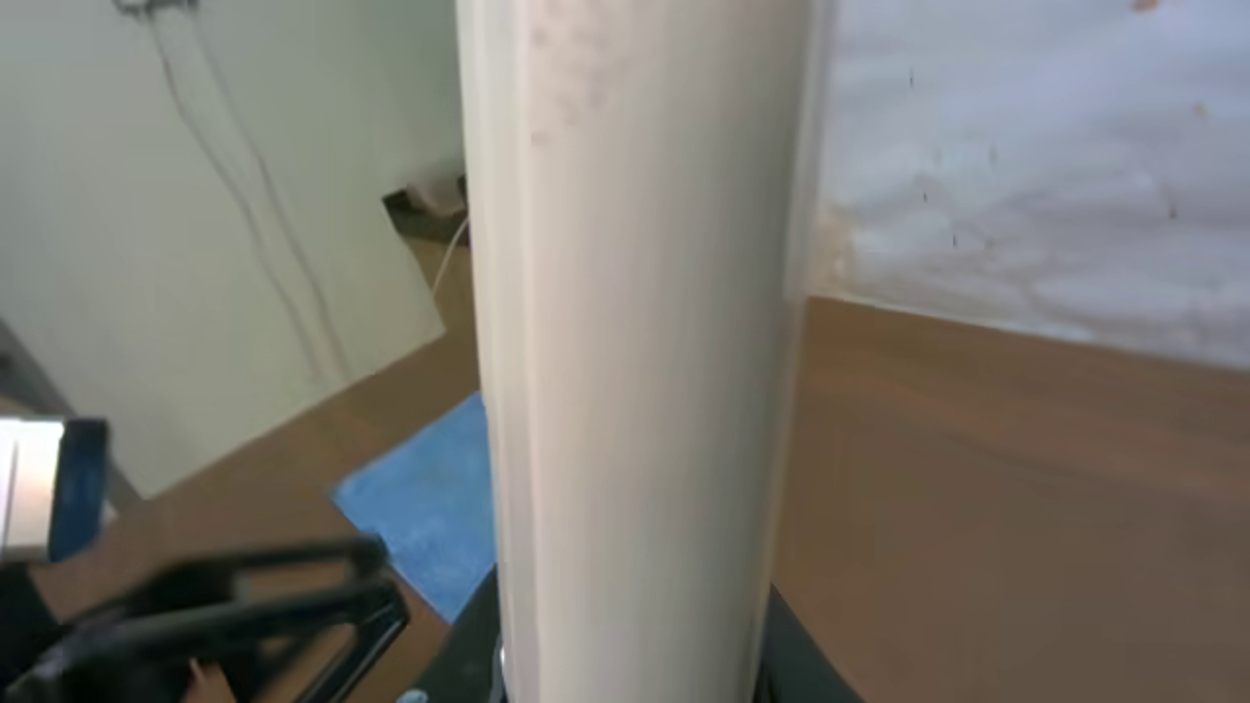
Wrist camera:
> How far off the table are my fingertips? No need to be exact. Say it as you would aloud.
Twenty-seven centimetres
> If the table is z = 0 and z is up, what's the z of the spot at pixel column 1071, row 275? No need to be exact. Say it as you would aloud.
Five centimetres
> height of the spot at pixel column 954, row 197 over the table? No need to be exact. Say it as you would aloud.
Eleven centimetres
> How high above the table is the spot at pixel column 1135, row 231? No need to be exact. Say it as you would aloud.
Nine centimetres
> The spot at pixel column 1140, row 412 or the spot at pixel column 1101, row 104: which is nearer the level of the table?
The spot at pixel column 1140, row 412
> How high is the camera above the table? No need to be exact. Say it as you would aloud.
Thirty-four centimetres
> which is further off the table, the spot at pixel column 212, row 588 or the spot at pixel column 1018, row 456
The spot at pixel column 212, row 588
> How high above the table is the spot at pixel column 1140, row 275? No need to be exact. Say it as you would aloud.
Six centimetres
